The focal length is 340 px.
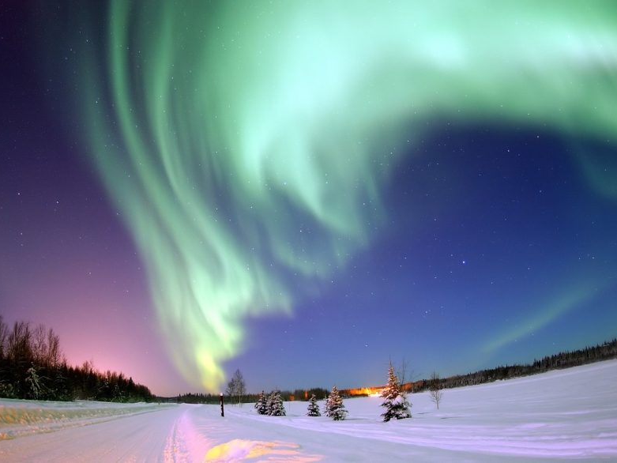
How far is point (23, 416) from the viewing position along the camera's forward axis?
20.0 metres

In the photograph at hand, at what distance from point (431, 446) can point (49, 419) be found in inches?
993

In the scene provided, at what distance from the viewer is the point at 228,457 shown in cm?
873

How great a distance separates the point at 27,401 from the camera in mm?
30828

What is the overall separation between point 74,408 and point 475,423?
3716cm

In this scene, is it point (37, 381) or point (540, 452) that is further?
point (37, 381)

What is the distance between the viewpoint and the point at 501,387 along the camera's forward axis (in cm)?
5979

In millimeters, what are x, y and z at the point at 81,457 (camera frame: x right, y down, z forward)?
(-6447, 6416, 9608)

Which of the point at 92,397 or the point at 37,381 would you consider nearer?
the point at 37,381

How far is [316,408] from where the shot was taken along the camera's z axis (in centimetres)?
4519

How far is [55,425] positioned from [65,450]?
1297 cm

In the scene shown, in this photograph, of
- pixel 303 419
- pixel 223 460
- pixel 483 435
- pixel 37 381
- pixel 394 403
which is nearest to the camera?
pixel 223 460

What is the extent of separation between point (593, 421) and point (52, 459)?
20.0 meters

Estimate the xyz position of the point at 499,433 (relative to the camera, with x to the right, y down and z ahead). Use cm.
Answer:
(782, 827, 1393)

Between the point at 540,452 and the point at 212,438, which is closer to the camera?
the point at 540,452

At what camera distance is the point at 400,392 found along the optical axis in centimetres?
3033

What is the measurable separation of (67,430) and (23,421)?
171 inches

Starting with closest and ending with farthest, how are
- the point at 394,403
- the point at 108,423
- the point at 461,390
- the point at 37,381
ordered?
1. the point at 108,423
2. the point at 394,403
3. the point at 37,381
4. the point at 461,390

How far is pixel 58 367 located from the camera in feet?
207

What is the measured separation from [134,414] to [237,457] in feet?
133

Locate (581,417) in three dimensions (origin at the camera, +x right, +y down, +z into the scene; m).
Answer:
(13.30, 9.09, 16.64)

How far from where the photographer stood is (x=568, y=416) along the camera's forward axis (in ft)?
58.4

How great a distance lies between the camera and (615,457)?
296 inches
